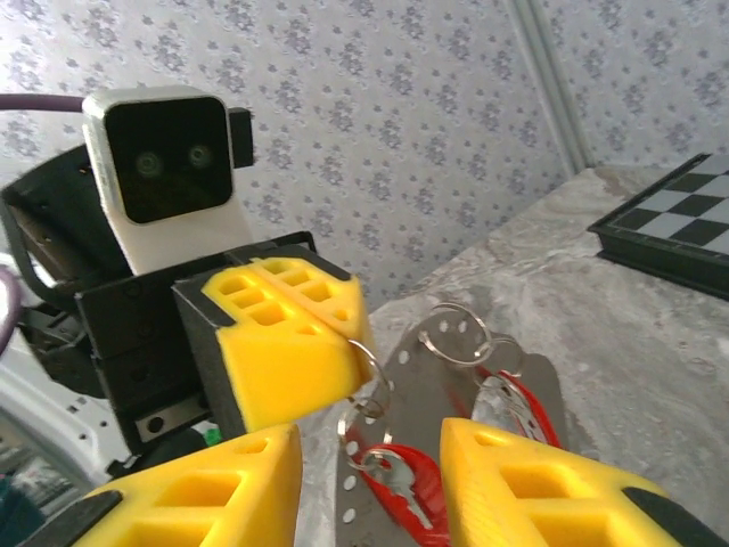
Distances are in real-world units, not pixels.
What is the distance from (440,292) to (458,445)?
61.9cm

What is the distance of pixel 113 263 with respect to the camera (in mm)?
214

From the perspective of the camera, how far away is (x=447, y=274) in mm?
724

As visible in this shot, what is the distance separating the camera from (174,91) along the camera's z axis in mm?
155

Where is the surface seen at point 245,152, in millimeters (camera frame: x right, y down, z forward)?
(-49, -49, 179)

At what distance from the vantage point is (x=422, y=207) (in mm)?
785

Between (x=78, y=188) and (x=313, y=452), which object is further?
(x=313, y=452)

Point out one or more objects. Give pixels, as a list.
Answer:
- keyring (376,357)

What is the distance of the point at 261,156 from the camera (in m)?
0.687

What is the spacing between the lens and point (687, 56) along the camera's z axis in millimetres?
562

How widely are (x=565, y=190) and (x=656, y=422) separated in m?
0.501

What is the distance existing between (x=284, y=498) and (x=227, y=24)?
0.704m

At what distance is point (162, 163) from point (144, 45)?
58.2 centimetres

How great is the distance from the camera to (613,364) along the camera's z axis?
0.412m

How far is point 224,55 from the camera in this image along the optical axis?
0.639m

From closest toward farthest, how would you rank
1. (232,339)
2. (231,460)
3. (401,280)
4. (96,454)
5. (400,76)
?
(231,460), (232,339), (96,454), (400,76), (401,280)

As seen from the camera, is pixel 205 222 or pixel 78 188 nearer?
pixel 205 222

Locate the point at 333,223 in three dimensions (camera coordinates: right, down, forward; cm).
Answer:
(-5.5, -8.4, 74.7)
